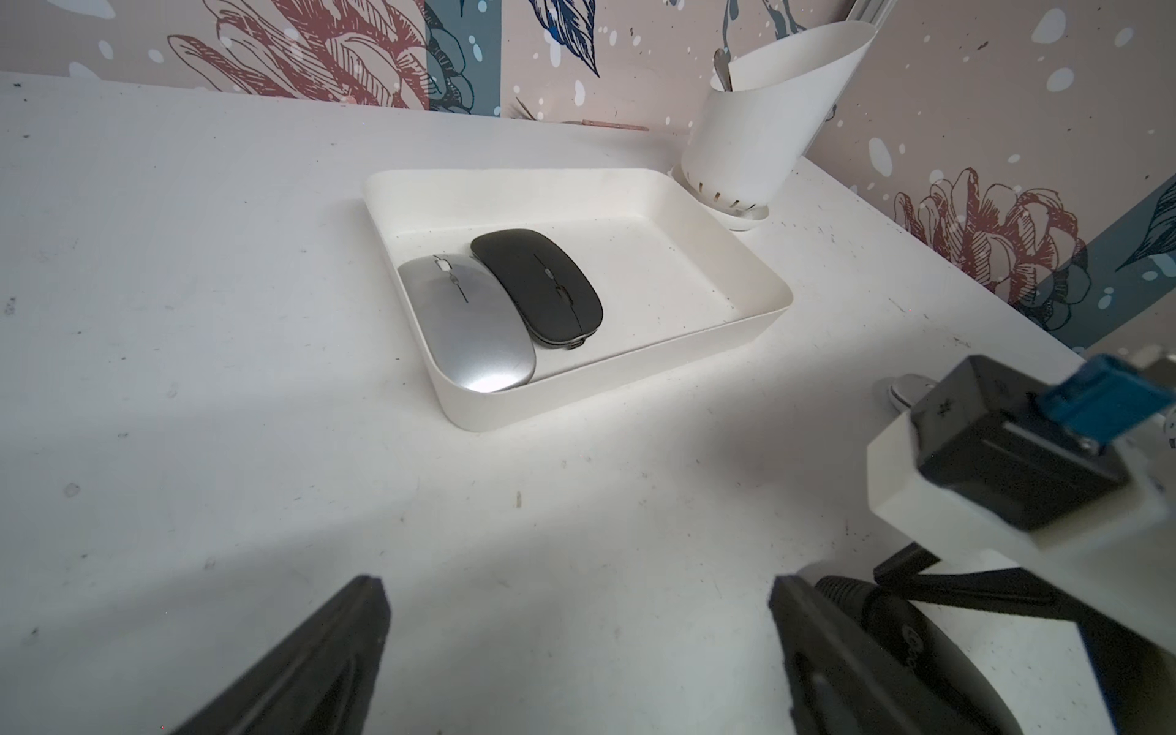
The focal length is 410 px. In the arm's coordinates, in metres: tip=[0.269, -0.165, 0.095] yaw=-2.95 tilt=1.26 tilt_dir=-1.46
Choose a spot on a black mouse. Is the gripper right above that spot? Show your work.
Black mouse: at (541, 277)
Spot straight below the gripper: (522, 672)
Error right in the image: about -0.012 m, after correcting for the viewing angle (in raw pixels, the point is right of the landing spot)
Error up in the image: about 0.199 m
Image right, in the arm's axes = (cos(yaw), sin(yaw)) = (cos(-2.95), sin(-2.95)) = (-0.982, -0.190)
Image up, in the arm's axes = (-sin(yaw), cos(yaw)) = (0.190, -0.982)
Move = error right * image right + error up * image up = -0.012 * (-0.982, -0.190) + 0.199 * (0.190, -0.982) = (0.050, -0.193) m
Goal = tip + move = (0.269, -0.165) + (0.050, -0.193) = (0.319, -0.358) m
Distance to move = sqrt(0.050^2 + (-0.193)^2) = 0.199 m
Lined up (within 0.02 m)? 0.199 >= 0.02, so no
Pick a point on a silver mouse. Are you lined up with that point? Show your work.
Silver mouse: at (467, 315)
Spot straight below the gripper: (522, 672)
Error right in the image: about -0.051 m
Error up in the image: about 0.147 m
Image right, in the arm's axes = (cos(yaw), sin(yaw)) = (cos(-2.95), sin(-2.95)) = (-0.982, -0.190)
Image up, in the arm's axes = (-sin(yaw), cos(yaw)) = (0.190, -0.982)
Move = error right * image right + error up * image up = -0.051 * (-0.982, -0.190) + 0.147 * (0.190, -0.982) = (0.078, -0.135) m
Goal = tip + move = (0.269, -0.165) + (0.078, -0.135) = (0.347, -0.300) m
Distance to move = sqrt(0.078^2 + (-0.135)^2) = 0.156 m
Lined up (within 0.02 m)? 0.156 >= 0.02, so no
